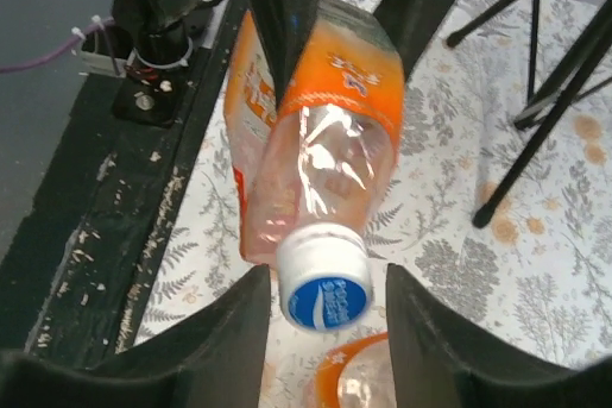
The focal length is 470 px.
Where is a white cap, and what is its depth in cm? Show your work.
Position in the image: (323, 267)
Edges: (319, 224), (330, 329)
Apparent size = sqrt((330 - 319)**2 + (329 - 224)**2) = 106 px
Real size ~ 3.4 cm
Distance from the camera = focal length * real size / apparent size = 470 * 3.4 / 106 = 15.1 cm
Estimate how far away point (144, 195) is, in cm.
49.0
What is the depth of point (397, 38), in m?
0.186
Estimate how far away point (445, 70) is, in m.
0.610
